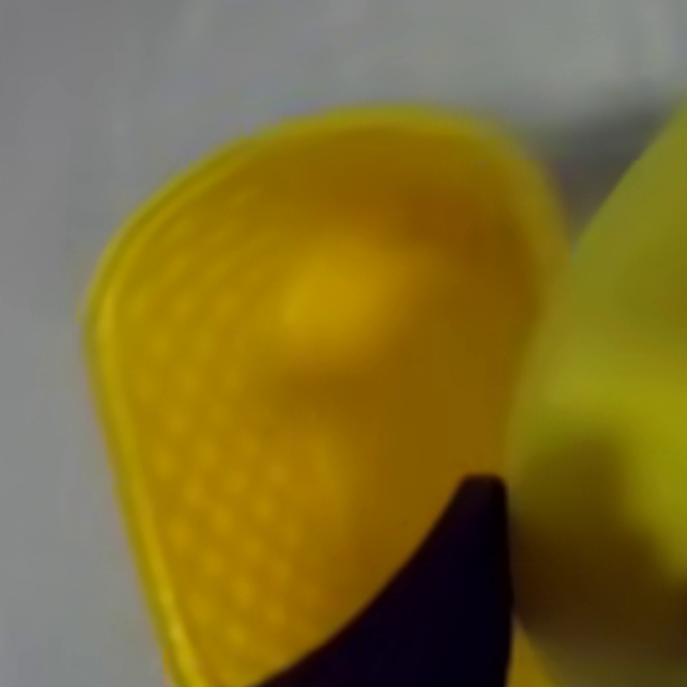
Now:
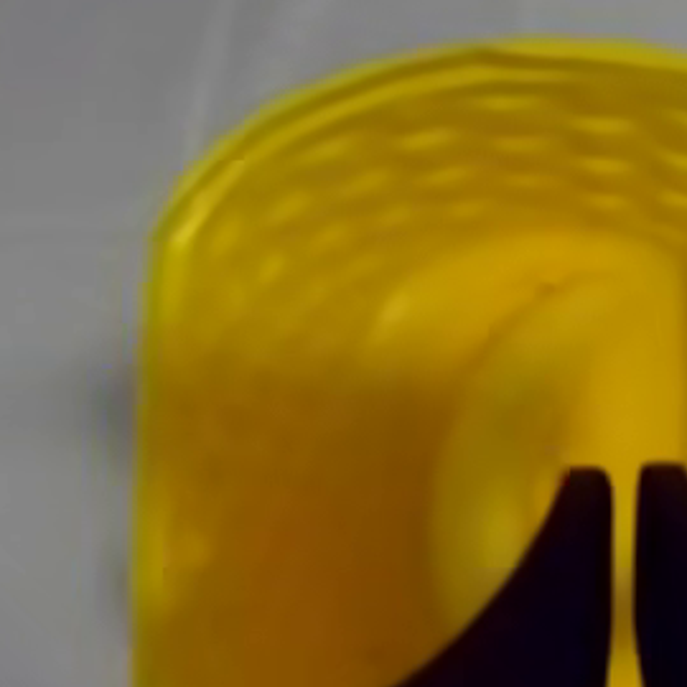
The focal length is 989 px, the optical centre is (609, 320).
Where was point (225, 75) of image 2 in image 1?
[131, 116]
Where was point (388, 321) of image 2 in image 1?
[292, 307]
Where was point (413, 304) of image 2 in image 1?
[306, 287]
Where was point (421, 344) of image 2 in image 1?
[319, 318]
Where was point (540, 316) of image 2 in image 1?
[400, 278]
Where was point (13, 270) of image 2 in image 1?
[21, 315]
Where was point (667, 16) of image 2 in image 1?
out of view
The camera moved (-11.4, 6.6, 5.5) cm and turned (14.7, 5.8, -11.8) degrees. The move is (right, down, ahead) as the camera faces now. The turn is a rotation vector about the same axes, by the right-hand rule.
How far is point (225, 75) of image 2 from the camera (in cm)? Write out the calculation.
Match in image 1: (131, 116)
Lens distortion: too large to triangulate
Estimated depth ≈ 41.0 cm
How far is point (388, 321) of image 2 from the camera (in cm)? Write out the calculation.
Match in image 1: (292, 307)
Lens distortion: too large to triangulate
Estimated depth ≈ 35.5 cm
